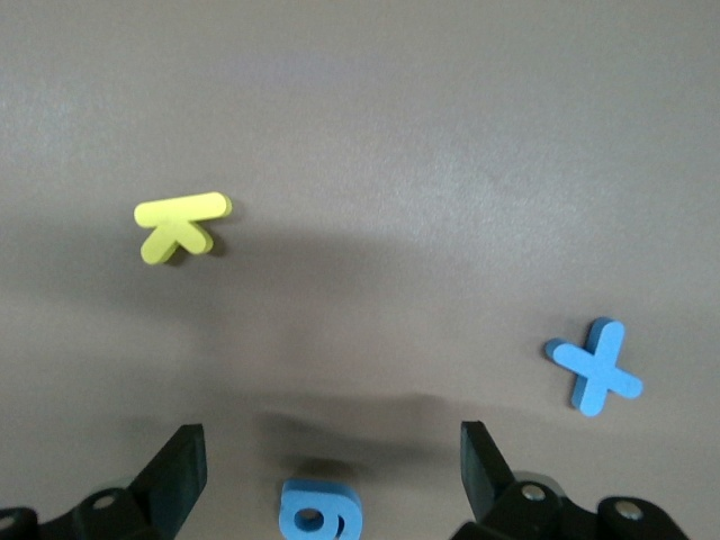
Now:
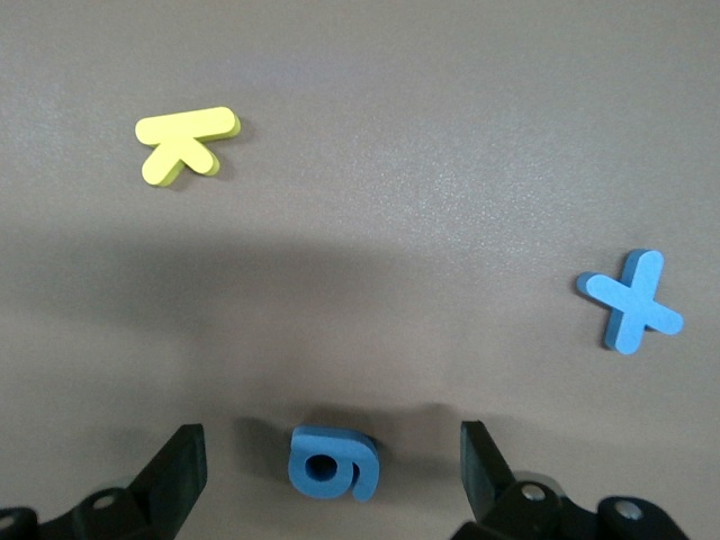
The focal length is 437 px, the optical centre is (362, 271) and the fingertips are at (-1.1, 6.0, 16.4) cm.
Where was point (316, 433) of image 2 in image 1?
[305, 488]
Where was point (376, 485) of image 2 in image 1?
[360, 533]
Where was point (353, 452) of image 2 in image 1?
[339, 506]
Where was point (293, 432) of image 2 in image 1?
[283, 486]
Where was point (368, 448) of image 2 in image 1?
[353, 502]
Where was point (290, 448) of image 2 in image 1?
[280, 501]
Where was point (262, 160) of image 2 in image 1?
[253, 236]
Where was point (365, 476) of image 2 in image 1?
[349, 527]
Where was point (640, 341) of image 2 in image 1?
[603, 403]
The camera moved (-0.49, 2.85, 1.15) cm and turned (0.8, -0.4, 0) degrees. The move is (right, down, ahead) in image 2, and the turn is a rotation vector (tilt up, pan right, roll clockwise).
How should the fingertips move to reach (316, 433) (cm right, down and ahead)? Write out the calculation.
Same point in image 1: (305, 488)
Lens distortion: small
Corrected for the turn = (305, 488) rotated by (-0.8, 0.4, 0) degrees = (308, 495)
Shift in y = 495 − 433 = 62 px
Pixels from centre = 495 − 271 = 224 px
Depth = (focal length × move down − pixels from centre × move ahead) ÷ shift = (437 × 2.85 − 224 × 1.15) ÷ 62 = (1245.45 − 257.6) ÷ 62 = 987.85 ÷ 62 = 15.9 cm
Right of the camera = (x − centre x) × depth ÷ focal length = (316 − 362) × 15.9 ÷ 437 = -1.7 cm
Down from the camera = (y − centre y) × depth ÷ focal length = (433 − 271) × 15.9 ÷ 437 = 5.9 cm
Offset = (right, down, depth) − fingertips = (-1.7, 5.9, 15.9) − (-1.1, 6.0, 16.4) = (-0.6, -0.1, -0.5) cm
Is that point where the fingertips would close? yes
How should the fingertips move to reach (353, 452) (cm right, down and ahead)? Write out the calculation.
Same point in image 1: (339, 506)
Lens distortion: small
Corrected for the turn = (339, 506) rotated by (-0.8, 0.4, 0) degrees = (342, 514)
Shift in y = 514 − 452 = 62 px
Pixels from centre = 514 − 271 = 243 px
Depth = (focal length × move down − pixels from centre × move ahead) ÷ shift = (437 × 2.85 − 243 × 1.15) ÷ 62 = (1245.45 − 279.45) ÷ 62 = 966 ÷ 62 = 15.6 cm
Right of the camera = (x − centre x) × depth ÷ focal length = (353 − 362) × 15.6 ÷ 437 = -0.3 cm
Down from the camera = (y − centre y) × depth ÷ focal length = (452 − 271) × 15.6 ÷ 437 = 6.5 cm
Offset = (right, down, depth) − fingertips = (-0.3, 6.5, 15.6) − (-1.1, 6.0, 16.4) = (0.8, 0.5, -0.8) cm
Is that point where the fingertips would close? yes
